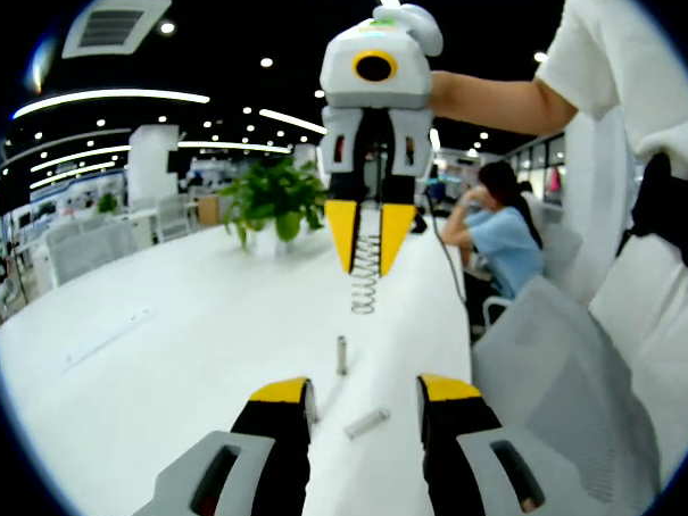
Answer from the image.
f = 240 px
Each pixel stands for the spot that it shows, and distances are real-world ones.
So how far is the spot at pixel (281, 249) from the spot at pixel (505, 350)? A rough figure will do. -> 659 mm.
Where along the depth axis is the spot at pixel (491, 321), counting from the camera? A rough figure will do. -> 876 mm.
What distance is the spot at pixel (417, 116) from the camera at? A rough figure will do. -> 155 mm.
Are the camera and the spot at pixel (505, 350) less than 200 mm apart? Write 1 for yes and 0 for no. -> 0
